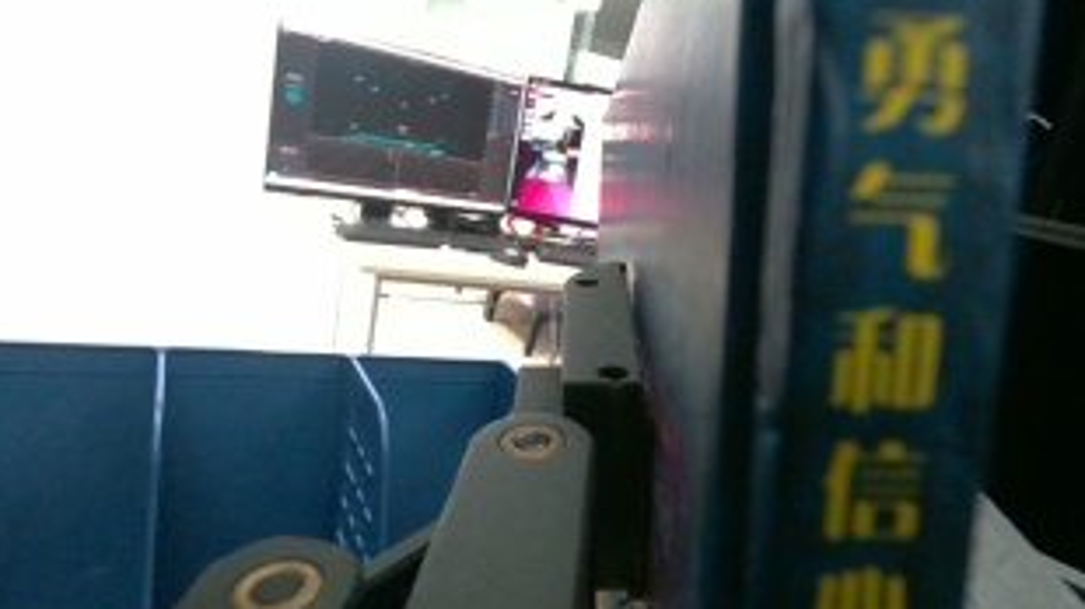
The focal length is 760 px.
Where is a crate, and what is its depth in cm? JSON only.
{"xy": [85, 467], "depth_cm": 33.2}
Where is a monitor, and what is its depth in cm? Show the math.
Position in the image: (393, 131)
Edge pixels: (376, 203), (404, 52)
Span in pixels = sqrt((404 - 376)**2 + (203 - 52)**2) = 154 px
Real span ~ 34.4 cm
Depth = focal length * real span / span in pixels = 760 * 34.4 / 154 = 169.8 cm
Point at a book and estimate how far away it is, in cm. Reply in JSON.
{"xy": [817, 155], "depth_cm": 4.7}
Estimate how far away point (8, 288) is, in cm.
136.0
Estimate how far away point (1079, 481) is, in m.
1.400
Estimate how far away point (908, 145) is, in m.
0.047
